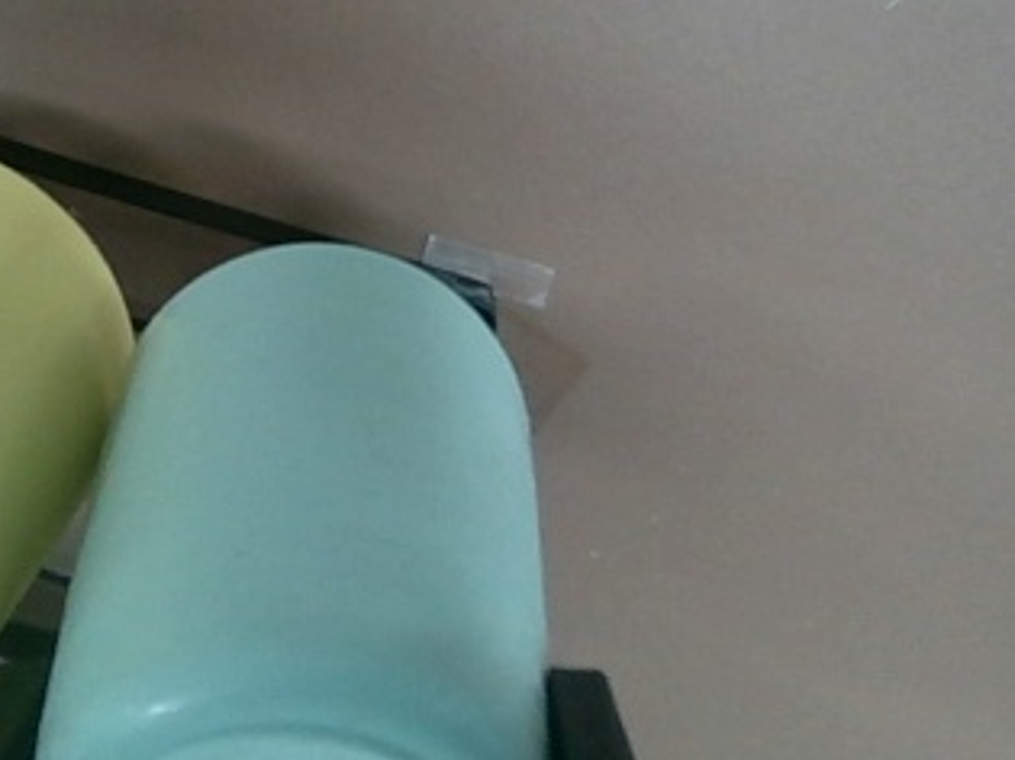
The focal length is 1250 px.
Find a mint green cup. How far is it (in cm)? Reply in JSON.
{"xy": [298, 597], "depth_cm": 13.0}
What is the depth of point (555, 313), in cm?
29.1
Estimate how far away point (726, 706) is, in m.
0.331
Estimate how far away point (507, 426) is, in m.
0.179
